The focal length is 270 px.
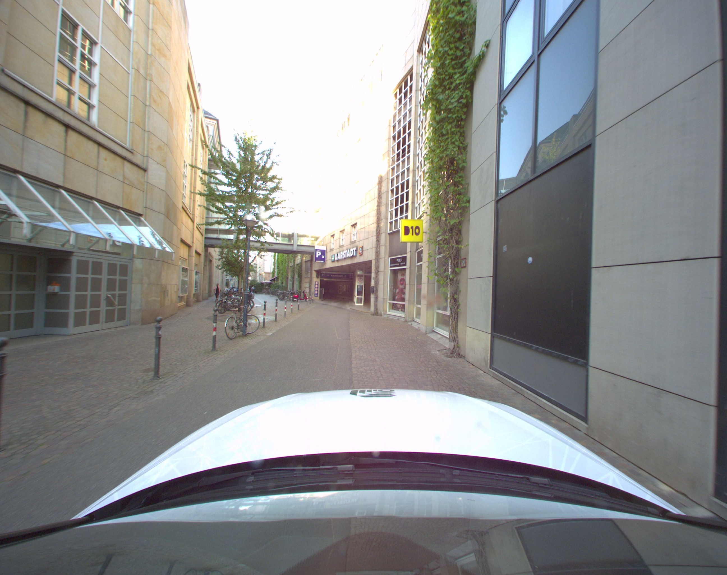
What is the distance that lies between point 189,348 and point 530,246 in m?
7.63

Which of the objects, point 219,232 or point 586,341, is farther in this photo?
point 219,232

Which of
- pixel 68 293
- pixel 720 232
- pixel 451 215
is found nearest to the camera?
pixel 720 232

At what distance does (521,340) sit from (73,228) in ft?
31.7

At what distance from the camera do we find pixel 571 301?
3.07 m

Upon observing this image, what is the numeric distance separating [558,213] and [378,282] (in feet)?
41.1

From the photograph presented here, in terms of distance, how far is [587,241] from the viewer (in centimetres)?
281

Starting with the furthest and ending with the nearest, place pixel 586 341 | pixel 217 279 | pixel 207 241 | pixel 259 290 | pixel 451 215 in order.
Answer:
pixel 259 290, pixel 217 279, pixel 207 241, pixel 451 215, pixel 586 341

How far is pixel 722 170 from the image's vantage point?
189 centimetres

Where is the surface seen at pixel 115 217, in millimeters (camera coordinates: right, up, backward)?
(-8128, 2174, -8749)

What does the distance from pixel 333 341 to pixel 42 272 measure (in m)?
8.23

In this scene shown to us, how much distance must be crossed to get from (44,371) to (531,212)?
8.43 metres

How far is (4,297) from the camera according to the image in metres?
7.42

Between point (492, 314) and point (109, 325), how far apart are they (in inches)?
446

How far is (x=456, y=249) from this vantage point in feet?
21.4

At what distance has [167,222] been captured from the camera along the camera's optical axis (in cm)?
1126

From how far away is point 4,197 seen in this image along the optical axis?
5964mm

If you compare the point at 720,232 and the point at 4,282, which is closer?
the point at 720,232

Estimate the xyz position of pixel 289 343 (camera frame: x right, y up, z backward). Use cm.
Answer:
(-221, -160, -763)

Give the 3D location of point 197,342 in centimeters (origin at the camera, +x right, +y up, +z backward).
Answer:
(-469, -154, -746)

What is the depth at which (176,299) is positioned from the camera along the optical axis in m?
13.6

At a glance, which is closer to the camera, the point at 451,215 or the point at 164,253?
the point at 451,215

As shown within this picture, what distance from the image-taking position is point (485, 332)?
5.00 metres
